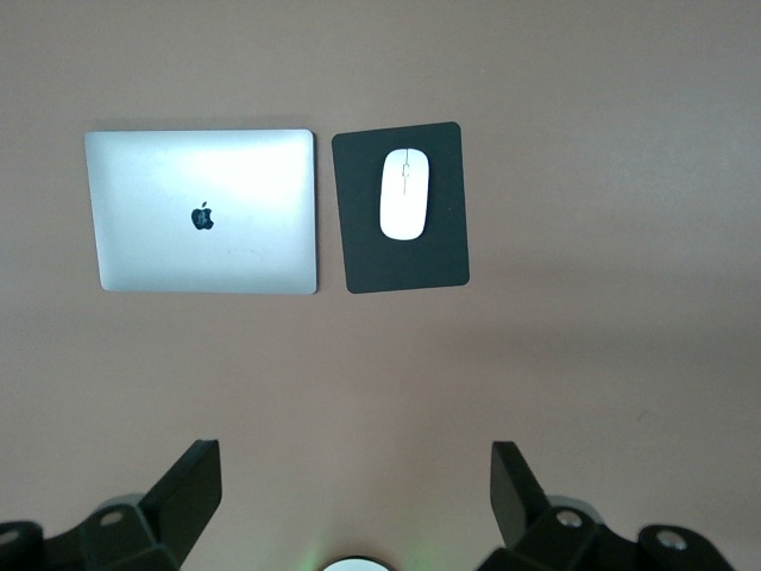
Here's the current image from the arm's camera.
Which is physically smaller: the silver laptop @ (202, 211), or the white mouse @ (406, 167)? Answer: the white mouse
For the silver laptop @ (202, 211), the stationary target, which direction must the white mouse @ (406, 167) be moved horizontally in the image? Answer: left
